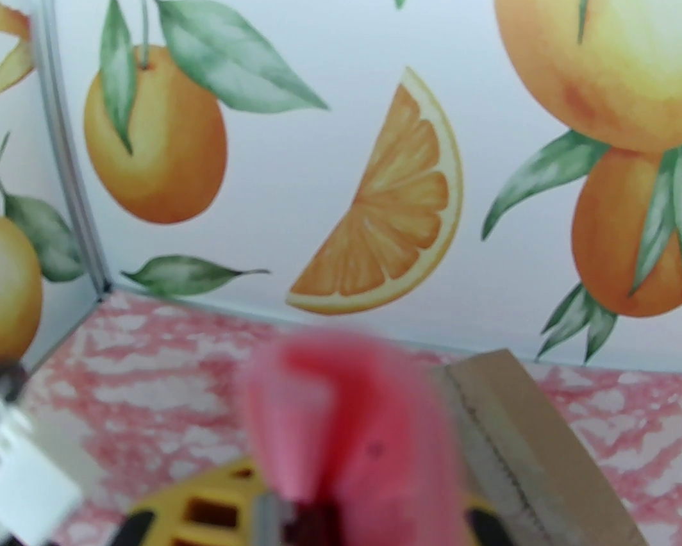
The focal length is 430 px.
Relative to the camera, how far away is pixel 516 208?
1.513 ft

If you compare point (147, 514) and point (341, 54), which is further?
point (341, 54)

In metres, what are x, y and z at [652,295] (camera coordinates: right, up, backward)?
(0.427, -0.035, -0.456)

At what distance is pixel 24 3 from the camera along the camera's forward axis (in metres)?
0.406

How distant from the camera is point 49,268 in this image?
0.610 metres

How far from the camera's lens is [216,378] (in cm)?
52.9

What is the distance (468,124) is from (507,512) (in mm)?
375

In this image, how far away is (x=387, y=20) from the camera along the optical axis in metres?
0.387

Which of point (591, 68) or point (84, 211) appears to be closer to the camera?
point (591, 68)

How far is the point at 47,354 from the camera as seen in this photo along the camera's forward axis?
2.002ft

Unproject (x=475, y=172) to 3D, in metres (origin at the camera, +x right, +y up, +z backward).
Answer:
(0.152, 0.112, -0.453)

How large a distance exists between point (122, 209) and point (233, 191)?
22.8cm

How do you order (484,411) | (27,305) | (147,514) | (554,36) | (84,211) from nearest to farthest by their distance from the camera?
1. (147,514)
2. (484,411)
3. (554,36)
4. (27,305)
5. (84,211)

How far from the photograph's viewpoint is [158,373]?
531 millimetres

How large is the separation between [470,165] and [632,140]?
0.669 ft

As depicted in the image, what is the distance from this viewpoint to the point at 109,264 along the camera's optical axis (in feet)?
2.349

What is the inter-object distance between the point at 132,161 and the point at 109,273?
26.2cm

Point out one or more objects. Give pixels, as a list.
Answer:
- pink cutter (325,395)
